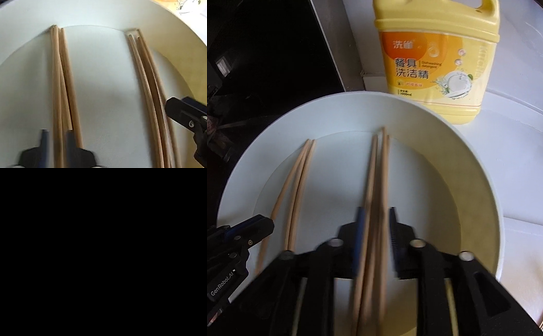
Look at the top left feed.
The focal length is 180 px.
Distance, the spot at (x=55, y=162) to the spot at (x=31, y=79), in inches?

Roughly 3.1 in.

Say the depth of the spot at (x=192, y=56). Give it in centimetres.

Roughly 22.0 cm.

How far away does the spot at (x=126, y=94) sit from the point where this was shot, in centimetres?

Roughly 19.2 cm.

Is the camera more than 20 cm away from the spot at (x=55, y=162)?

No.

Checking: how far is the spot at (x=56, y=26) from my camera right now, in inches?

Roughly 7.4 in.

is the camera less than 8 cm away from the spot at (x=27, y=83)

No.

